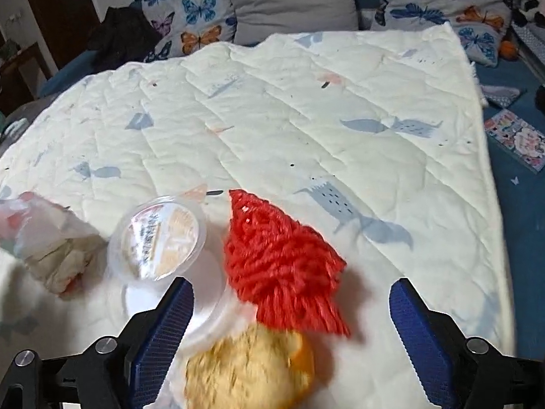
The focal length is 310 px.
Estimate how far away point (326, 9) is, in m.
1.193
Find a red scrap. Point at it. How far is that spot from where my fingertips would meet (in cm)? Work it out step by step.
Where the fingertips would meet: at (294, 285), depth ≈ 12.9 cm
Red scrap: at (281, 267), depth ≈ 13.9 cm
Ahead = object depth - fingertip depth = 13.9 - 12.9 = 1.0 cm
Right of the fingertips ≈ -0.6 cm
Down from the fingertips ≈ -0.6 cm
Total distance = √(ahead² + right² + down²) = √(1.0² + (-0.6)² + (-0.6)²) = 1.3 cm
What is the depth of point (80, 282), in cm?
20.9
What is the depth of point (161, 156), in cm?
30.1
